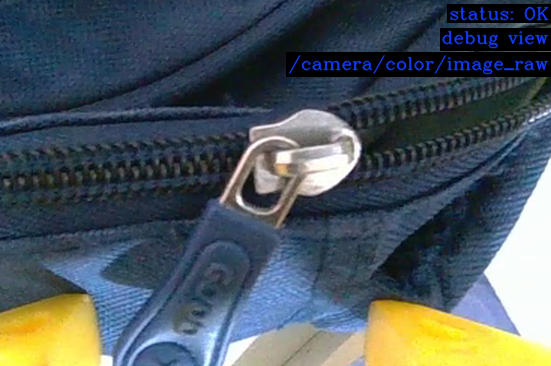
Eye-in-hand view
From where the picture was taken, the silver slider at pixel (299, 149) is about 8 cm away.
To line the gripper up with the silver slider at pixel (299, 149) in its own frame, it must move 4 cm up.
